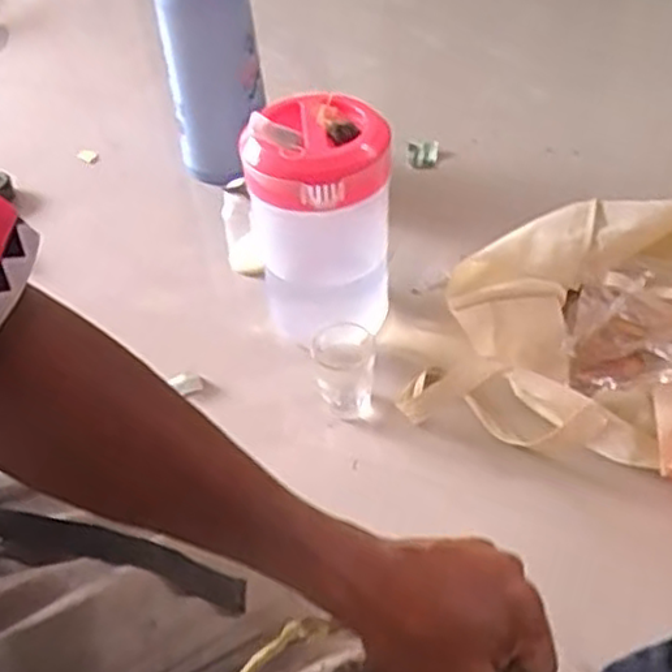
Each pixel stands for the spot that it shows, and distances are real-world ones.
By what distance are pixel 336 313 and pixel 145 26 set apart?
5.242ft

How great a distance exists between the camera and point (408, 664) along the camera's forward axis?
0.398 meters

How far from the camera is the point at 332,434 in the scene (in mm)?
925

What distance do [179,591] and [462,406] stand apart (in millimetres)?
432

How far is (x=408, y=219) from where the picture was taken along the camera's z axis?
1202 millimetres

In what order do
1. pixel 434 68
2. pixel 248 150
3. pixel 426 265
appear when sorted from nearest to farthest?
1. pixel 248 150
2. pixel 426 265
3. pixel 434 68

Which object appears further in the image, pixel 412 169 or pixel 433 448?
pixel 412 169

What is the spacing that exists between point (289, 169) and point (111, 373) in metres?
0.441

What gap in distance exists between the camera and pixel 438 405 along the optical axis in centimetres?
91.8

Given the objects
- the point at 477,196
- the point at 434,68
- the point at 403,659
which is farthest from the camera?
the point at 434,68

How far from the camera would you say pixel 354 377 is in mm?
905

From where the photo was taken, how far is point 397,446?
35.45 inches

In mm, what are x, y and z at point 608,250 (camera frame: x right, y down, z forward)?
(325, -102, 1006)

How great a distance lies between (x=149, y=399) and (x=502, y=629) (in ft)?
0.683

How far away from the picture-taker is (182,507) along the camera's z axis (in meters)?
0.422

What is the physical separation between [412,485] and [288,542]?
1.573 feet

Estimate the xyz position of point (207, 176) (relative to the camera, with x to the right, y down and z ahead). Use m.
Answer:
(-0.185, -0.231, 1.218)

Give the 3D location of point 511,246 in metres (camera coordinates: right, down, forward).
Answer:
(0.211, -0.108, 1.019)

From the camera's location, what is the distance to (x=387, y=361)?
39.49 inches

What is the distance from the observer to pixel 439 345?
1002 mm

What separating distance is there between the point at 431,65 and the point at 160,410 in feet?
4.932

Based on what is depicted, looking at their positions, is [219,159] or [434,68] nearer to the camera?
[219,159]

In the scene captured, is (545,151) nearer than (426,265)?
No
